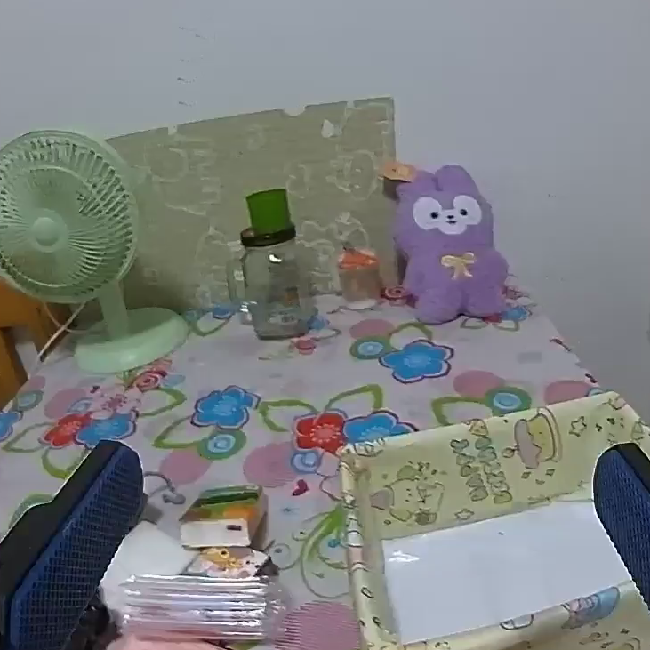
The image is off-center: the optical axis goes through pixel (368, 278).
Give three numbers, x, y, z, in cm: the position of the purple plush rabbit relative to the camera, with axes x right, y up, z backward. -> (11.5, 2.3, -68.3)
